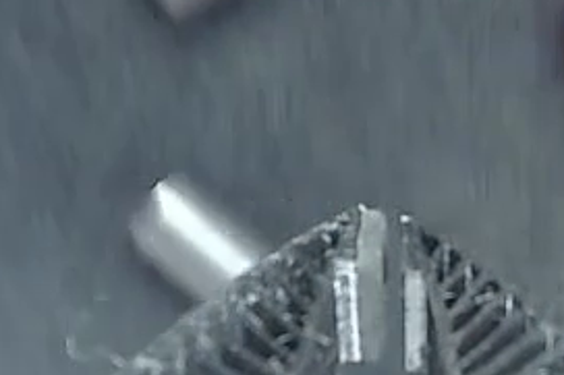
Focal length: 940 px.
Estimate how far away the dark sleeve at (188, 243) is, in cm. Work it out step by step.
Physical span ≈ 1.7 cm
Edge pixels: (163, 274), (216, 210)
Apparent span = √((216 - 163)² + (274 - 210)²) = 83 px
Distance from the camera = focal length × physical span / apparent span = 940 × 1.7 / 83 = 19.3 cm
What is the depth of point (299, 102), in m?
0.196
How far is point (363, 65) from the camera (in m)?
0.193
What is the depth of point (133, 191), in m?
0.205
